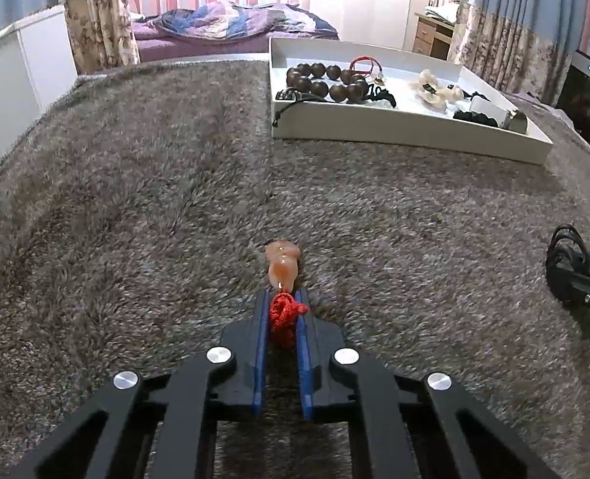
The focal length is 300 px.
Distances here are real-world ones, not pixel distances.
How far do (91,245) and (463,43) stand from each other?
1.84m

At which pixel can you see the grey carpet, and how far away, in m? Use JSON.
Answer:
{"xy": [136, 216], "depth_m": 0.167}

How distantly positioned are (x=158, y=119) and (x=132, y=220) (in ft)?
0.45

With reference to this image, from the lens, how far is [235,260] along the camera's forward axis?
0.15m

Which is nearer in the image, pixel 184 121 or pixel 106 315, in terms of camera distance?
pixel 106 315

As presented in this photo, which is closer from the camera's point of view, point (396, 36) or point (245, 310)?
point (245, 310)

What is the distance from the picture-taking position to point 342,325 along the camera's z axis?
135mm

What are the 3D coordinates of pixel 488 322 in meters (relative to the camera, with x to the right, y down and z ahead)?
(0.107, 0.047, 0.138)

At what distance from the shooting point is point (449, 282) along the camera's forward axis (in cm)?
15.4

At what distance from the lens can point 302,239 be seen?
167mm

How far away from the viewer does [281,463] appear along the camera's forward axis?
9.2 centimetres

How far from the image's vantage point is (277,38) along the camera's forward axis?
359mm

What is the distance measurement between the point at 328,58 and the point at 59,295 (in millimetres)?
435

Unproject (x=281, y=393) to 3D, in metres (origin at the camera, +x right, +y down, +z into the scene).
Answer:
(-0.005, 0.063, 0.112)

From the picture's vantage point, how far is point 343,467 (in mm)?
92

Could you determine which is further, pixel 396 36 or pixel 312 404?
pixel 396 36

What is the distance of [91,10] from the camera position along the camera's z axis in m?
0.85

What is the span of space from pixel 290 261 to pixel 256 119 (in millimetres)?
162

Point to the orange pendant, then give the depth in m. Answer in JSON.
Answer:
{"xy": [280, 266], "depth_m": 0.146}
